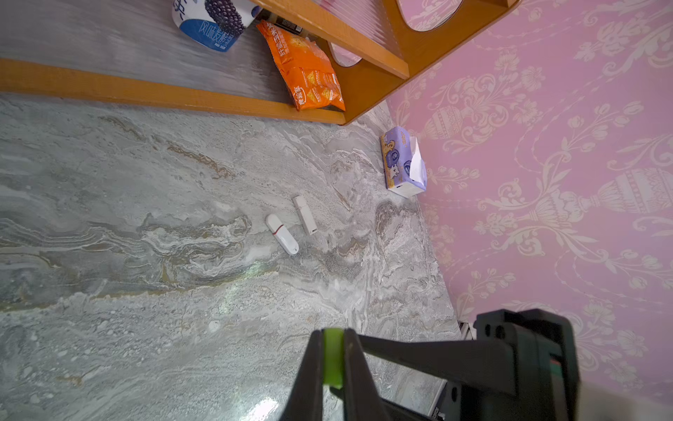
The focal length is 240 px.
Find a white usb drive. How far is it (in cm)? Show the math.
Location: (300, 202)
Edges: (297, 196), (312, 233)
Apparent span = sqrt((312 - 297)^2 + (233 - 196)^2) = 40 px
Real span ≈ 5.5 cm
Depth = focal length * real span / apparent span = 240 * 5.5 / 40 = 33.0 cm
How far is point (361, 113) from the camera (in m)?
0.432
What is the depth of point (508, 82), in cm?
55.4
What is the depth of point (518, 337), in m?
0.107
